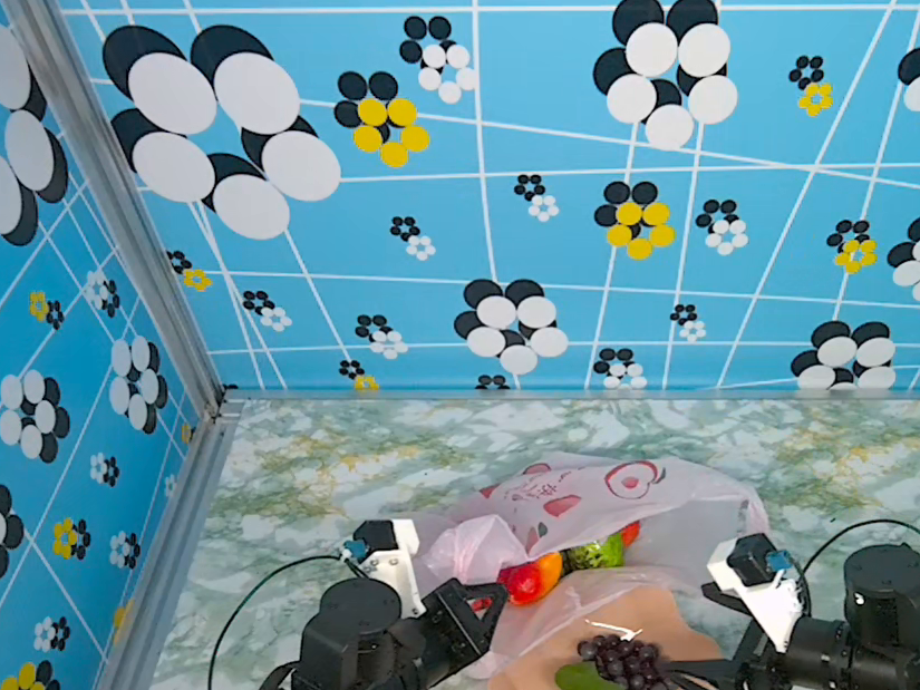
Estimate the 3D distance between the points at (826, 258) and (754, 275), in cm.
9.6
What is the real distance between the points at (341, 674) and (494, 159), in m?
0.680
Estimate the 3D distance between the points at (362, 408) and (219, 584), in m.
0.331
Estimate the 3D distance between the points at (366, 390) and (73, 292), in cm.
43.0
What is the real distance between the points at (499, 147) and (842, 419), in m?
0.619
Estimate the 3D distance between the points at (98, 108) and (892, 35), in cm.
87.3
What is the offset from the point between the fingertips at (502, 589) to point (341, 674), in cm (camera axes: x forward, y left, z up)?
-20.7, 9.6, -2.7
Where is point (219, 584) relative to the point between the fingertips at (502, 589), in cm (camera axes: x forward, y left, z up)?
26.8, 37.1, -3.4
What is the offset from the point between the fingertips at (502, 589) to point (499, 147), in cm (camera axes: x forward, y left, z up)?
21.4, 1.7, 49.3
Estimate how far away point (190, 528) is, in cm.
110.5
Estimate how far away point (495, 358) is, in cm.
122.3
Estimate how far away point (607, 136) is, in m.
0.966
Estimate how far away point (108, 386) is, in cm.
101.4
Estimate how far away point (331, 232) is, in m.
1.058
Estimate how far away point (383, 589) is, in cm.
59.5
